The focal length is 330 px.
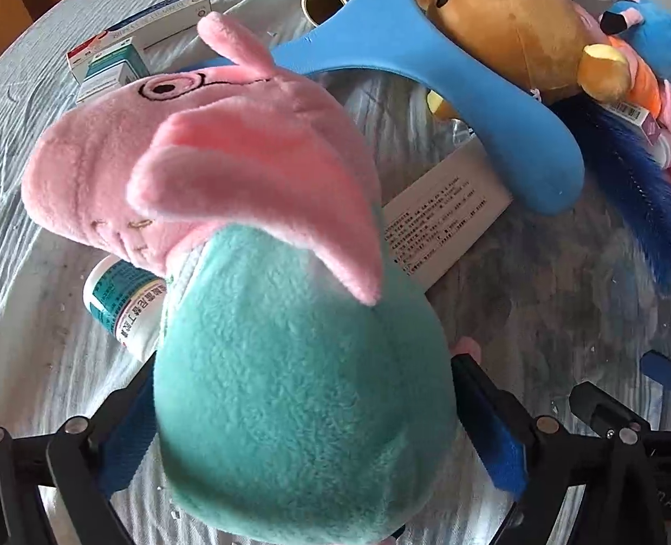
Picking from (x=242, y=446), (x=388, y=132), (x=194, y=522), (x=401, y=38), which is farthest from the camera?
(x=388, y=132)

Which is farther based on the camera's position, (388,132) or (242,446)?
(388,132)

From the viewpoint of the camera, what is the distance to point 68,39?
0.663 ft

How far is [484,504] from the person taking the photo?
0.125m

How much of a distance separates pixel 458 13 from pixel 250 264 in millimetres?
187

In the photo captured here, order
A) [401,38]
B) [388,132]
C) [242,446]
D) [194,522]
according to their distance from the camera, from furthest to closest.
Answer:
[388,132]
[401,38]
[194,522]
[242,446]

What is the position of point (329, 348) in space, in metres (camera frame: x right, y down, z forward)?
(-0.001, 0.017, 0.072)

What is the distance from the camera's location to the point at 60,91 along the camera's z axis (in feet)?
0.581

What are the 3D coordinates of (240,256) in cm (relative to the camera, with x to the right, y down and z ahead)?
(-2.2, -0.4, 7.6)

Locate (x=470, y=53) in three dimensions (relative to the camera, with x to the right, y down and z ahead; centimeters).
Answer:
(8.2, -12.5, 15.2)

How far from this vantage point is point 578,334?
15.7cm

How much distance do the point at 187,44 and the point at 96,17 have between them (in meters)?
0.187

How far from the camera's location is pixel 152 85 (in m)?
0.082

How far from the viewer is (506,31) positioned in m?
0.127

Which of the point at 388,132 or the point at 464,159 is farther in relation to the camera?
the point at 388,132

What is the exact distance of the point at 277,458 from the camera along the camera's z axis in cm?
6.6

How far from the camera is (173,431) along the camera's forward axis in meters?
0.070

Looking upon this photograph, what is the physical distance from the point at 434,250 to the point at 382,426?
3.42 inches

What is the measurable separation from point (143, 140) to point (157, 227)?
25 millimetres

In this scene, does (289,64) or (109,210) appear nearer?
(109,210)

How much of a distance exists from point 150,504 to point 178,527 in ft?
0.056

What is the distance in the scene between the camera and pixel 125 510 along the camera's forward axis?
10.6 centimetres
